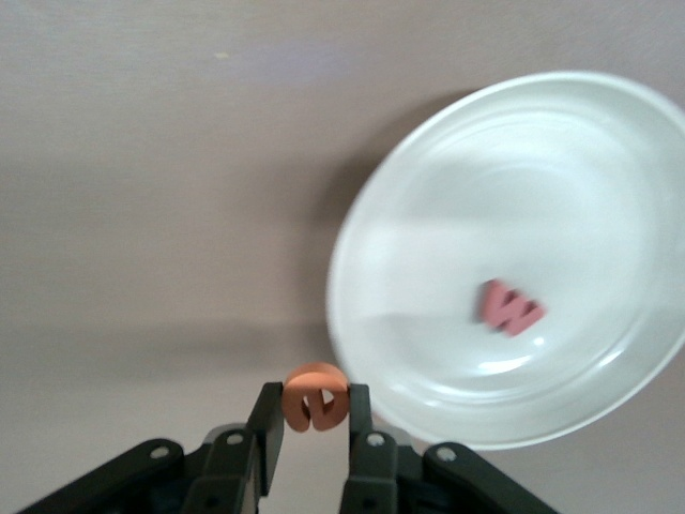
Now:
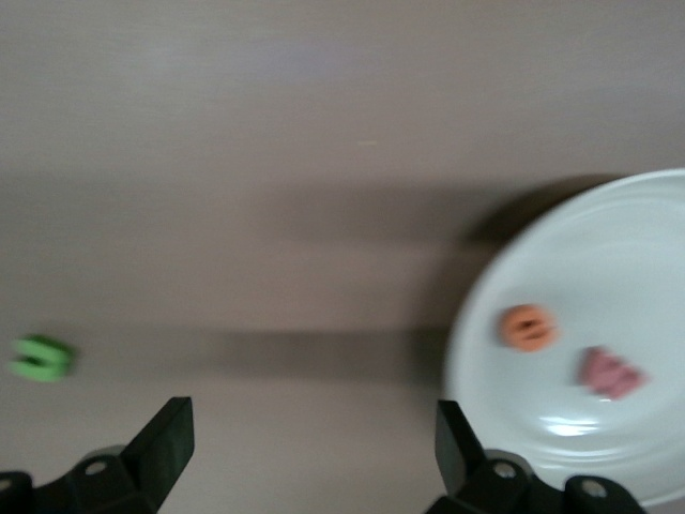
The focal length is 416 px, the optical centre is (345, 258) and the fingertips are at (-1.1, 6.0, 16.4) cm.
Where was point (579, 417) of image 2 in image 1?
[485, 356]
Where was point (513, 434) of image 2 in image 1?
[421, 378]
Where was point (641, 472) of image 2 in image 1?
[548, 408]
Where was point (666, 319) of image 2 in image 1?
[561, 247]
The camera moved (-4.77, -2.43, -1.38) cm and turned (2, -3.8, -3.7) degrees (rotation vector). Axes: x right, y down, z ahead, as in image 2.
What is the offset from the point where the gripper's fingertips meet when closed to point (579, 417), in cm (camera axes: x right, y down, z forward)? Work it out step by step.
Same point in image 1: (485, 356)
Lens distortion: small
Without the rotation = (485, 356) rotated by (-2, 3.8, 3.7) degrees = (511, 384)
Parallax in x = 511 − 579 = -68 px
Pixels from centre = 511 − 345 = 166 px
Depth = (focal length × move right − pixels from centre × move ahead) / parallax = (416 × (-4.77) − 166 × (-1.38)) / (-68) = (-1984.32 − (-229.08)) / (-68) = -1755.24 / (-68) = 25.8 cm
Right of the camera ≈ 14.8 cm
Down from the camera ≈ 9.9 cm
Offset = (right, down, depth) − fingertips = (14.8, 9.9, 25.8) − (-1.1, 6.0, 16.4) = (15.9, 3.9, 9.4) cm
If I closed now, would that point be between the fingertips? no
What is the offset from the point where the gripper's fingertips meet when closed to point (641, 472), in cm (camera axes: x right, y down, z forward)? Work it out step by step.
Same point in image 1: (548, 408)
Lens distortion: small
Without the rotation = (548, 408) rotated by (-2, 3.8, 3.7) degrees = (575, 445)
Parallax in x = 575 − 641 = -66 px
Pixels from centre = 575 − 345 = 230 px
Depth = (focal length × move right − pixels from centre × move ahead) / parallax = (416 × (-4.77) − 230 × (-1.38)) / (-66) = (-1984.32 − (-317.4)) / (-66) = -1666.92 / (-66) = 25.3 cm
Right of the camera ≈ 18.3 cm
Down from the camera ≈ 13.2 cm
Offset = (right, down, depth) − fingertips = (18.3, 13.2, 25.3) − (-1.1, 6.0, 16.4) = (19.4, 7.2, 8.9) cm
If I closed now, would that point be between the fingertips? no
